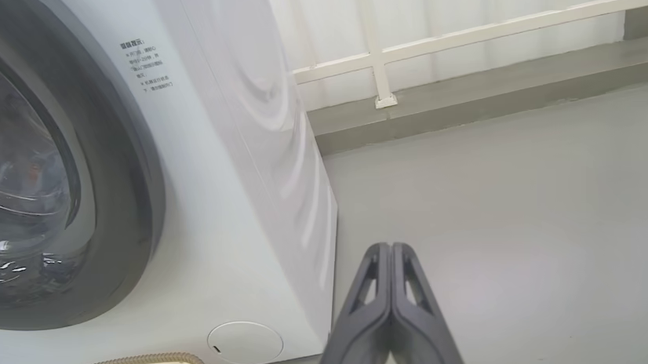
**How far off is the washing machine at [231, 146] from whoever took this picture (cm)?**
44.5 cm.

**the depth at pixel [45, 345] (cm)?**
61.9 cm.

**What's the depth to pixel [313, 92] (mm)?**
1482 mm.

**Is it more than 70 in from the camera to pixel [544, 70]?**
Nope.

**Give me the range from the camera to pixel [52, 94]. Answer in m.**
0.391 m.

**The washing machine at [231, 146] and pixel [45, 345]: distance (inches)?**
18.6 in.

